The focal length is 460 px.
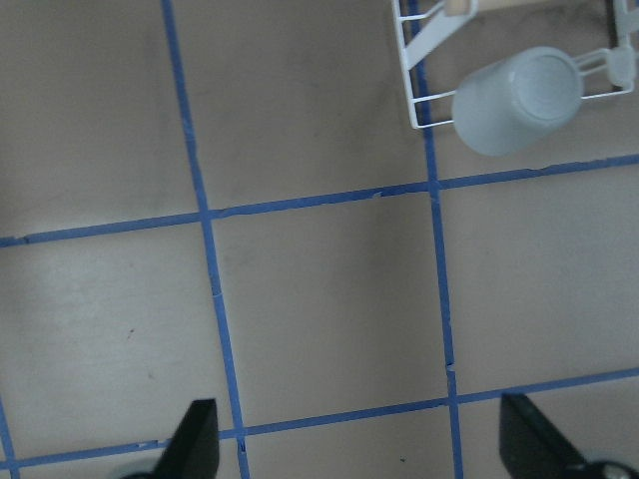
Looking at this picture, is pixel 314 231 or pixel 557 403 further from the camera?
pixel 557 403

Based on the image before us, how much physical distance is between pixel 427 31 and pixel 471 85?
57 mm

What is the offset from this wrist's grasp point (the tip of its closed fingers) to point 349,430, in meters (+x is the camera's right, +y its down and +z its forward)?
(0.017, 0.155, 0.353)

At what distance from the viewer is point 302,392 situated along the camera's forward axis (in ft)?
1.650

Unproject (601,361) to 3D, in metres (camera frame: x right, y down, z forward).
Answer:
(0.313, 0.142, 0.520)

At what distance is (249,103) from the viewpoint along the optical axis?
45.9cm

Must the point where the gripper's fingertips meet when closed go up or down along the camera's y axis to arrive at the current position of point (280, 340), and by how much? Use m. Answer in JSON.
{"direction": "down", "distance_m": 0.051}

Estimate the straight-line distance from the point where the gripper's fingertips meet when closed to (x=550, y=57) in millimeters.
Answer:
278

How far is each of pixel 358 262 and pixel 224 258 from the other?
0.141 m

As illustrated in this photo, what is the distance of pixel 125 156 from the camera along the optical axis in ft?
1.502

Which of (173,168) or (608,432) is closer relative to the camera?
(173,168)

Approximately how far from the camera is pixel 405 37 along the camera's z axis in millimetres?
460

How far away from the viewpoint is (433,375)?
510 mm

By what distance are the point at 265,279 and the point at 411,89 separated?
24.7 cm

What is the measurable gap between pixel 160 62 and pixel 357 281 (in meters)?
0.295

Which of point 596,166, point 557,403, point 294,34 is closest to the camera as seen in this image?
point 294,34

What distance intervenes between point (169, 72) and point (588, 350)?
0.538 m

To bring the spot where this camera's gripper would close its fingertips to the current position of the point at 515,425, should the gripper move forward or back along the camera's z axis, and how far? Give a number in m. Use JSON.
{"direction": "back", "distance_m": 0.025}

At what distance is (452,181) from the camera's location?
48.3 centimetres

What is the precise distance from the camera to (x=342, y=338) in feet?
1.633

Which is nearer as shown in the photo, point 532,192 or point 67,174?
point 67,174

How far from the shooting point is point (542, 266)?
501mm

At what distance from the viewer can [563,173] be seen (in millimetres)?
489

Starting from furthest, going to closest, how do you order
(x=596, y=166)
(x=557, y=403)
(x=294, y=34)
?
(x=557, y=403)
(x=596, y=166)
(x=294, y=34)

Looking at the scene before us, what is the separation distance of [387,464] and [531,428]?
17.60 inches

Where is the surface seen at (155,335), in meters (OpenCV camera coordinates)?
(-0.178, 0.104, 0.484)

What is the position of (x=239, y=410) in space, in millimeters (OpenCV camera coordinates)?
(-93, 189, 501)
